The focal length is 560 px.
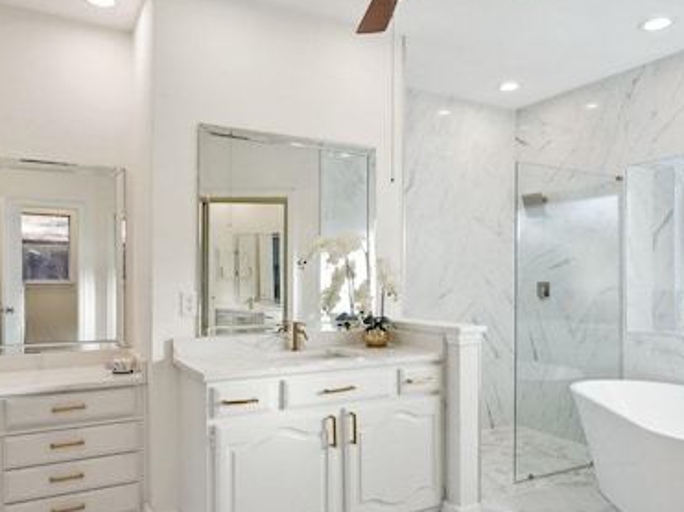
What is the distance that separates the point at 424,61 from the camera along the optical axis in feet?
12.5

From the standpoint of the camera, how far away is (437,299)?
4340mm

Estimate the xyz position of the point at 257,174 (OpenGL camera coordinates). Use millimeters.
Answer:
(-449, 426, -2985)

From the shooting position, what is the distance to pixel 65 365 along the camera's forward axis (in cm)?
298

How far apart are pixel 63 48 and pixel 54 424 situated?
6.50ft

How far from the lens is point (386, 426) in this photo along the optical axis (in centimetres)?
259

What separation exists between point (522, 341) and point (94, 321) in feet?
8.58

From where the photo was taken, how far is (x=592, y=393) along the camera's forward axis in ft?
10.8

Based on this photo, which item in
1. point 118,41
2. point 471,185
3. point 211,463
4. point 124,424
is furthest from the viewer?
point 471,185

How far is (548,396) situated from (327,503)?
195 centimetres

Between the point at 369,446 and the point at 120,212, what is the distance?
1.85 m

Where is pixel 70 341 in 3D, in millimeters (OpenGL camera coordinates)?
(-1466, -468, -2986)

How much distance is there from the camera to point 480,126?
4.65 m

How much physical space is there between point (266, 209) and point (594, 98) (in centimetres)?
272

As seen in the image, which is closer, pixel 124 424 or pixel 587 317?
pixel 124 424

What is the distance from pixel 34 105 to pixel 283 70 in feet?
4.35

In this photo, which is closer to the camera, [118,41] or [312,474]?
[312,474]

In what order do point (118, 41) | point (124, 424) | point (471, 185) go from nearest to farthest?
point (124, 424), point (118, 41), point (471, 185)

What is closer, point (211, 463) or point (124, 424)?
point (211, 463)

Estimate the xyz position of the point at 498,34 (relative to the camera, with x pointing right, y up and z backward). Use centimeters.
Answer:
(92, 130, -340)

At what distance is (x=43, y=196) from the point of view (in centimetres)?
297

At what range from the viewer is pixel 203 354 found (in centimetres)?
276

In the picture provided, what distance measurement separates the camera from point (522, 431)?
141 inches
